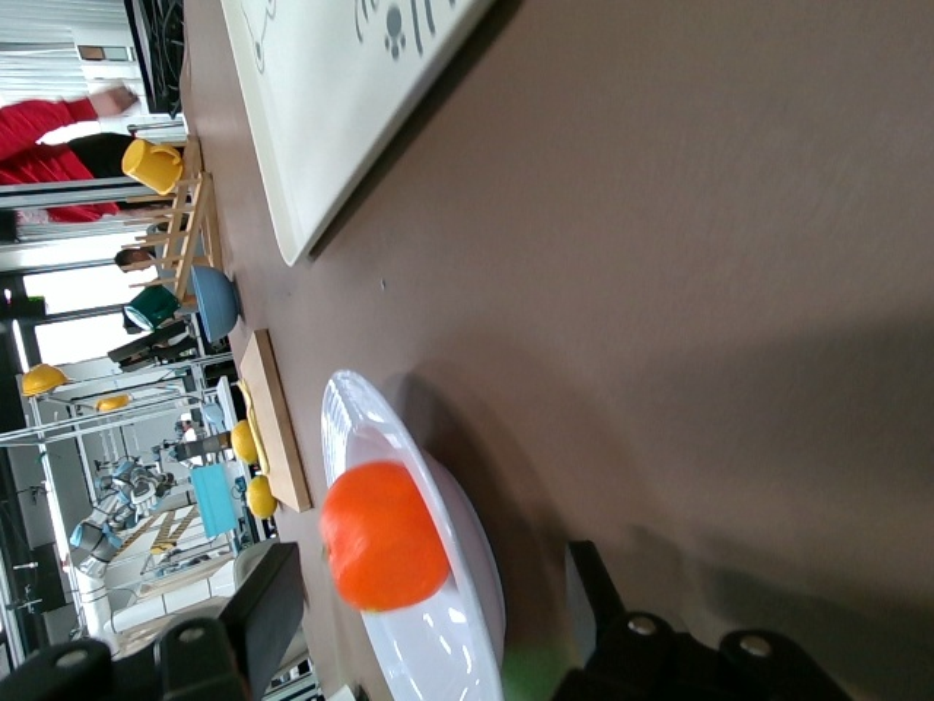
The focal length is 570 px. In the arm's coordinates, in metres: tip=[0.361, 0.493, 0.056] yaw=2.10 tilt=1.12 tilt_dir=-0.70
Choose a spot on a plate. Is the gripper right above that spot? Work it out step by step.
Plate: pixel (440, 646)
Spot straight below the gripper: (583, 500)
Error right in the picture ≈ -0.080 m
Error up in the picture ≈ -0.148 m
Picture right, in the arm's axes = (cos(yaw), sin(yaw)) = (cos(2.10), sin(2.10)) = (-0.505, 0.863)
Picture up, in the arm's axes = (-sin(yaw), cos(yaw)) = (-0.863, -0.505)
Move = error right · picture right + error up · picture up = -0.080 · (-0.505, 0.863) + (-0.148) · (-0.863, -0.505) = (0.168, 0.006) m
New position = tip + move = (0.361, 0.493) + (0.168, 0.006) = (0.529, 0.499) m
Length of the move = √(0.168² + 0.006²) = 0.168 m
Lined up (within 0.02 m)? 0.168 ≥ 0.02, so no
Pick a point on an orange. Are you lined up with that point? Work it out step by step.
Orange: pixel (387, 558)
Spot straight below the gripper: (583, 500)
Error right in the picture ≈ -0.076 m
Error up in the picture ≈ -0.068 m
Picture right, in the arm's axes = (cos(yaw), sin(yaw)) = (cos(2.10), sin(2.10)) = (-0.505, 0.863)
Picture up, in the arm's axes = (-sin(yaw), cos(yaw)) = (-0.863, -0.505)
Move = error right · picture right + error up · picture up = -0.076 · (-0.505, 0.863) + (-0.068) · (-0.863, -0.505) = (0.097, -0.031) m
New position = tip + move = (0.361, 0.493) + (0.097, -0.031) = (0.458, 0.462) m
Length of the move = √(0.097² + (-0.031)²) = 0.102 m
Lined up (within 0.02 m)? 0.102 ≥ 0.02, so no
